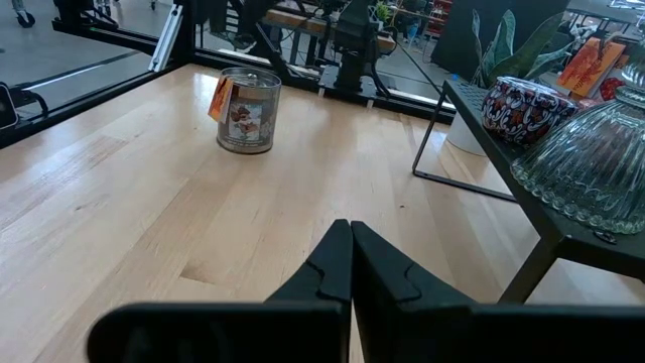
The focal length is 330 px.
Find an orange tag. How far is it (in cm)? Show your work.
Location: (225, 85)
Edges: (216, 120), (224, 77)
Span in pixels = √((224 - 216)² + (120 - 77)²) = 44 px
Physical span ≈ 5.2 cm
Distance = focal length · physical span / span in pixels = 330 · 5.2 / 44 = 39.0 cm
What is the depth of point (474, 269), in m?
0.331
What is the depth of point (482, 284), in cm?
31.3
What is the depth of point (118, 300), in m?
0.220
